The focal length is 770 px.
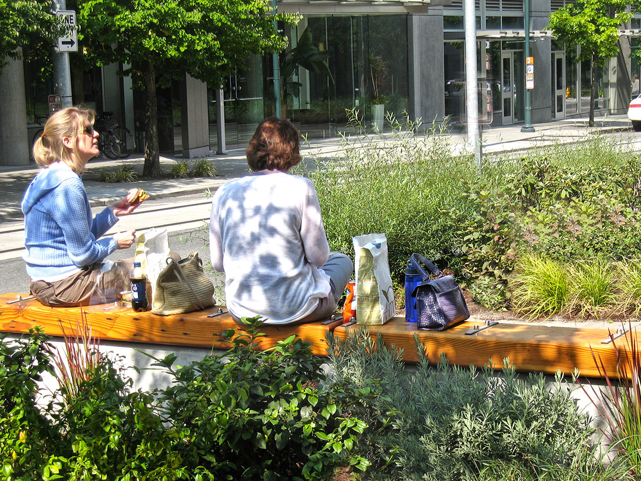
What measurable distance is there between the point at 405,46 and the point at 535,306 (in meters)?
23.8

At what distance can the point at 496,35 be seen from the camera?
97.5ft

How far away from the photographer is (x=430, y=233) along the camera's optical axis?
6047 millimetres

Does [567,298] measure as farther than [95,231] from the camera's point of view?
Yes

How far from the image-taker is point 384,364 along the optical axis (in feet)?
10.5

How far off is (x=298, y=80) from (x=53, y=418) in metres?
22.7

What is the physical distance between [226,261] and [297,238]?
14.4 inches

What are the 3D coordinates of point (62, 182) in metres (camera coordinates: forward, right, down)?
(3.99, -1.33, -0.30)

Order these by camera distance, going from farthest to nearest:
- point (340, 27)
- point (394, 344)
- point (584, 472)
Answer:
point (340, 27) > point (394, 344) > point (584, 472)

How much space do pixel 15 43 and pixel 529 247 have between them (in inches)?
397

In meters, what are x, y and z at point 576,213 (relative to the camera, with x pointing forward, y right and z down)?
(6.43, 2.12, -0.22)

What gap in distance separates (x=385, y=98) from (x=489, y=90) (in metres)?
5.15

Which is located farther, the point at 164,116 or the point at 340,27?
the point at 340,27

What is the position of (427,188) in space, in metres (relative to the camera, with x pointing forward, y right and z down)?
(6.43, 0.89, -0.43)

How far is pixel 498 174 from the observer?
733cm

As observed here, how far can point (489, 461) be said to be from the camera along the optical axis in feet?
8.94

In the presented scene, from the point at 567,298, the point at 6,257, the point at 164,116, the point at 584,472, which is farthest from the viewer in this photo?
the point at 164,116

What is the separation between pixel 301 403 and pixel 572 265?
340 centimetres

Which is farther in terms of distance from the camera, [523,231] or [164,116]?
[164,116]

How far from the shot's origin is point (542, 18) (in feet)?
108

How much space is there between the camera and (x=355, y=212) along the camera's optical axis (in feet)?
19.5

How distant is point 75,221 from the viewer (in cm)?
399

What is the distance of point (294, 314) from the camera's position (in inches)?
143
